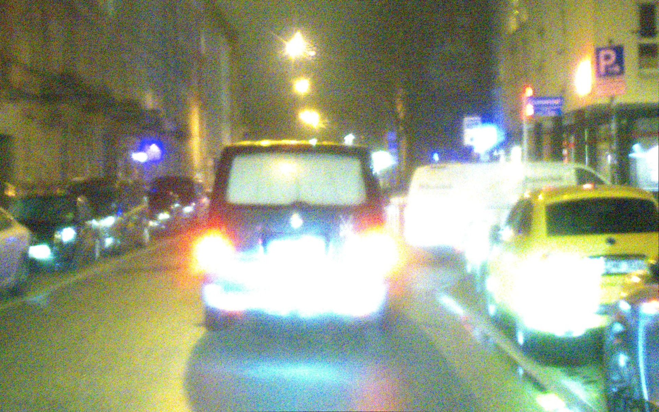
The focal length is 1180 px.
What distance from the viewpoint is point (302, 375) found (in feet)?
30.6

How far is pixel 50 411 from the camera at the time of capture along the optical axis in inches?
313

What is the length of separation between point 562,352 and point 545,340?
0.19m

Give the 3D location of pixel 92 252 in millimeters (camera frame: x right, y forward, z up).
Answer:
(-4551, 22806, -969)

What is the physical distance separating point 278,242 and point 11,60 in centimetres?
2349

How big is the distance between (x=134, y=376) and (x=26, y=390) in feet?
2.89

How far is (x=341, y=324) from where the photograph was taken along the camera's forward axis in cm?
1091

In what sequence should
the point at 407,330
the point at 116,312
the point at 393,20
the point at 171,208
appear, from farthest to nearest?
the point at 393,20, the point at 171,208, the point at 116,312, the point at 407,330

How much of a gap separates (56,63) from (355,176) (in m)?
30.8

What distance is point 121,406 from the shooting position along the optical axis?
8133 millimetres

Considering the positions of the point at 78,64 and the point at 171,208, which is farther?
the point at 78,64

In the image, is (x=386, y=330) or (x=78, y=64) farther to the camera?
(x=78, y=64)

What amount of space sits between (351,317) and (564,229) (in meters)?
2.19

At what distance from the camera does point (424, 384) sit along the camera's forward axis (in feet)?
29.8

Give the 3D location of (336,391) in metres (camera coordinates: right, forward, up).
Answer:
(0.07, 8.74, -1.40)

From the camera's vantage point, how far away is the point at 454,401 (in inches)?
331

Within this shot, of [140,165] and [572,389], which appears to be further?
[140,165]

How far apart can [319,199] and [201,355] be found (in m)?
1.83

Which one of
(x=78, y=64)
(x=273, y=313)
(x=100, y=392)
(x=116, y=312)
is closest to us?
(x=100, y=392)

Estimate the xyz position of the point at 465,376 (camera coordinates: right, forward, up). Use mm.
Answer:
(1143, 9742, -1433)

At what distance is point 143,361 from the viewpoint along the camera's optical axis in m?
10.1

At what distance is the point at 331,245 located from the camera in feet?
36.0

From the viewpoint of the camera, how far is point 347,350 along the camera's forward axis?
35.6 ft
